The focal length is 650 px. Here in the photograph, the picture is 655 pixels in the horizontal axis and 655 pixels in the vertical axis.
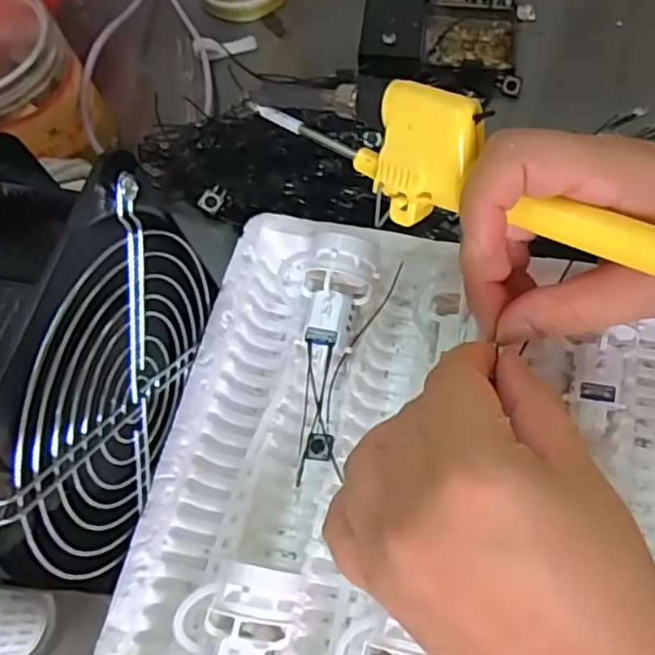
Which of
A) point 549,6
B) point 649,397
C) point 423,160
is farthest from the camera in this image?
point 549,6

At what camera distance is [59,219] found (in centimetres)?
25.6

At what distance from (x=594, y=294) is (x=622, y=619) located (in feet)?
0.372

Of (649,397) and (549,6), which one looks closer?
(649,397)

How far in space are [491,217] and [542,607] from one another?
0.407ft

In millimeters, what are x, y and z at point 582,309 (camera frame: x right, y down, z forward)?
(97, -7, 237)

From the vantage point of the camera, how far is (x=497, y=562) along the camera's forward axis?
7.15 inches

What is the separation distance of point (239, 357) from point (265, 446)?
2.20 inches

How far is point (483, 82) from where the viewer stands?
1.343ft

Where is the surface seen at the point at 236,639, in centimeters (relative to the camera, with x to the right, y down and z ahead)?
(-3.4, 12.1, 26.2)

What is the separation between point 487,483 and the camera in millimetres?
183

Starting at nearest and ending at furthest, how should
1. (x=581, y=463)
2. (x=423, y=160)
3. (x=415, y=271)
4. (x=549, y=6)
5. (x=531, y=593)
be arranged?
(x=531, y=593) → (x=581, y=463) → (x=423, y=160) → (x=415, y=271) → (x=549, y=6)

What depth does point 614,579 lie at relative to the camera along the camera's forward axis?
177mm

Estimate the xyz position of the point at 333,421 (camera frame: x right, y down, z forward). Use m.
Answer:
(0.004, 0.045, 0.312)

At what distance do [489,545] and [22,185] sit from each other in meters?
0.212

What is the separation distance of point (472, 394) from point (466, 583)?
57 millimetres

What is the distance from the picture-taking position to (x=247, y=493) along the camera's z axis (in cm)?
31.2

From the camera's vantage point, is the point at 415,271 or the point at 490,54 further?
the point at 490,54

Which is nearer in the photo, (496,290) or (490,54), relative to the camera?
(496,290)

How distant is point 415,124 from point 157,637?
0.244 m

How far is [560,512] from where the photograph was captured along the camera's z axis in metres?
0.183

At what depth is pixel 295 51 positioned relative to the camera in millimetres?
444

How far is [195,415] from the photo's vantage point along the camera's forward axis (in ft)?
1.021
